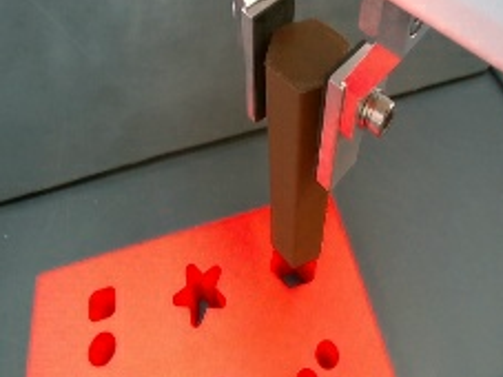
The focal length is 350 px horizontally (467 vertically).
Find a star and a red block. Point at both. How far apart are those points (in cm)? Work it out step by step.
Star: pixel (200, 289), depth ~ 26.8 cm
Red block: pixel (120, 351), depth ~ 22.8 cm
Offset in the image plane ~ 5.0 cm
Depth offset = 26.8 - 22.8 = 4.0 cm
Straight-line distance = sqrt(offset in the image plane**2 + depth offset**2) = sqrt(5.0**2 + 4.0**2) = 6.4 cm
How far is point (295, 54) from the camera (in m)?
0.129
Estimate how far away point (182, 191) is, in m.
0.347
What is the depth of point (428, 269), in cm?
31.0
